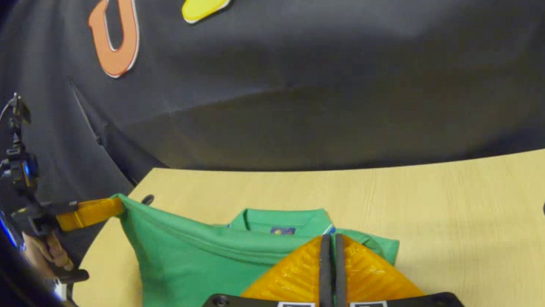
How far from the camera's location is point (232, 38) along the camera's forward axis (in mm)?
323

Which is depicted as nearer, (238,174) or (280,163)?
(280,163)

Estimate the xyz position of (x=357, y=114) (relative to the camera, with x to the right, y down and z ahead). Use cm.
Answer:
(12.3, -6.5, 32.7)

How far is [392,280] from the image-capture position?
0.080m

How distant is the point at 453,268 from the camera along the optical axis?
0.592 feet

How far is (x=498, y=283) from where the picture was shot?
127 mm

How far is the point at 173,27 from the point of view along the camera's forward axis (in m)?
0.357

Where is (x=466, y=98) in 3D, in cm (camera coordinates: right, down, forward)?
(25.8, -8.2, 23.3)

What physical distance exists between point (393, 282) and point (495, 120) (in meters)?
0.335

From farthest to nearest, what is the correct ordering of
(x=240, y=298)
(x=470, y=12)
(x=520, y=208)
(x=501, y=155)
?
(x=501, y=155), (x=520, y=208), (x=470, y=12), (x=240, y=298)

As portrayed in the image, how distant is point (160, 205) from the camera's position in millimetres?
541

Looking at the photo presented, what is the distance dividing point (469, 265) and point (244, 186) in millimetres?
422

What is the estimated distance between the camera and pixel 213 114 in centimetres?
44.7

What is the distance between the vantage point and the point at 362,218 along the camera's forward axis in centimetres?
30.8

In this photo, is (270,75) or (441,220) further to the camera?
(270,75)

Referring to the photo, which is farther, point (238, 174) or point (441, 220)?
point (238, 174)

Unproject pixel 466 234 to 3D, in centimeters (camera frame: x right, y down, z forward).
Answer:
(22.9, 12.4, 20.5)

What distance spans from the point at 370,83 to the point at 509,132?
0.833 ft

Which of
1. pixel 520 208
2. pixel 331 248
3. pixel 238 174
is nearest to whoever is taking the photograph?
pixel 331 248

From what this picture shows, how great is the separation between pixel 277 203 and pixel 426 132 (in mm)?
280

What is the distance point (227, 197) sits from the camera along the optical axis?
47.2 centimetres

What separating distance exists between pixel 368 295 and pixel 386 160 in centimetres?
33.9

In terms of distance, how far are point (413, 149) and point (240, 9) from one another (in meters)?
0.367
